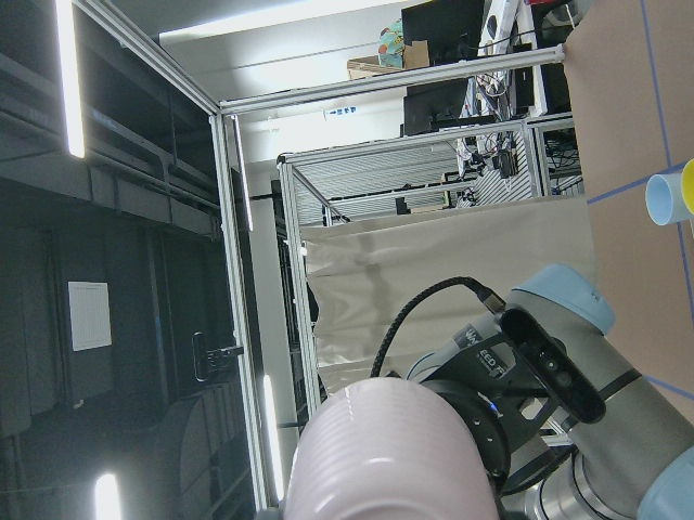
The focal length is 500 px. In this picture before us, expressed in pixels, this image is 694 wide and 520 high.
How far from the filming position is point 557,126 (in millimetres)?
1830

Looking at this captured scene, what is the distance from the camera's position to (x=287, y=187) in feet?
6.508

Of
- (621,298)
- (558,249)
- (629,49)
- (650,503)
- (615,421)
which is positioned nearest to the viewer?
(650,503)

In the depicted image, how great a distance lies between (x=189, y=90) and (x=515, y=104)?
129.8 centimetres

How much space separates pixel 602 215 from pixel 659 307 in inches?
11.34

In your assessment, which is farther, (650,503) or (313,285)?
(313,285)

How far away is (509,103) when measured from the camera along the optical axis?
79.46 inches

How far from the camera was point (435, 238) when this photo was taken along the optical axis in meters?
1.828

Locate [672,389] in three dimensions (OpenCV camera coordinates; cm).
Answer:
(61.0, 24.7, 93.9)

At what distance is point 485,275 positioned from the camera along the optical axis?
1803mm

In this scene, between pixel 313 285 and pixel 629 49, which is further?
pixel 313 285

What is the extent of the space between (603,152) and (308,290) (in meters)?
1.160

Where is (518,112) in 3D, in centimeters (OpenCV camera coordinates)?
(67.0, -57.5, 196.8)

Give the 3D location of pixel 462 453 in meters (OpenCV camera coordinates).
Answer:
(0.041, 0.071, 0.182)

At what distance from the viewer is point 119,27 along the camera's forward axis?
0.900 m

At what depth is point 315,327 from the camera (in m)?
1.882

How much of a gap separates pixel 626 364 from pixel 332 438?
0.863 ft

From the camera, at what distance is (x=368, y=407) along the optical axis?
19.2 cm

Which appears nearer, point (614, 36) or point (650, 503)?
point (650, 503)

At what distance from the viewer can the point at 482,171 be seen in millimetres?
2688

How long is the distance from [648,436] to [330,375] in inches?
63.04

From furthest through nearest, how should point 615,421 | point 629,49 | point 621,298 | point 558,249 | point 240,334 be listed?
1. point 558,249
2. point 240,334
3. point 621,298
4. point 629,49
5. point 615,421

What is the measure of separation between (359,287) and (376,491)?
172.3 centimetres
